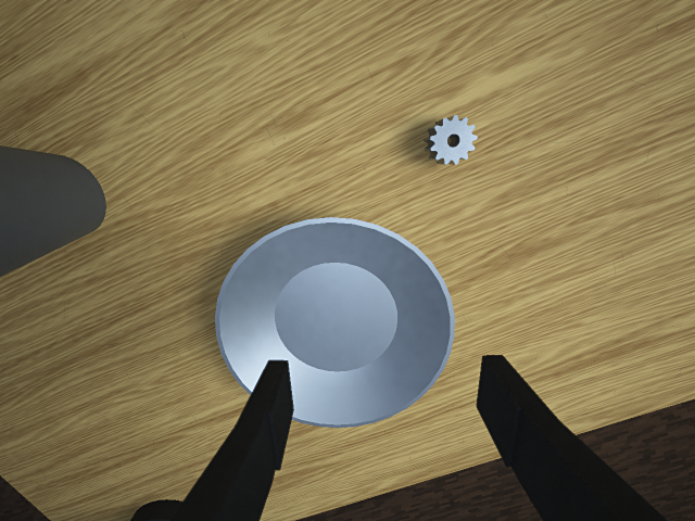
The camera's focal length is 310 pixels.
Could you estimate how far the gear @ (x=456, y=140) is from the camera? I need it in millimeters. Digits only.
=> 179
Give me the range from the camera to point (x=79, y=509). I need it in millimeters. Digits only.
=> 302
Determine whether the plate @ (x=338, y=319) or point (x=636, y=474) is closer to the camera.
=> plate @ (x=338, y=319)
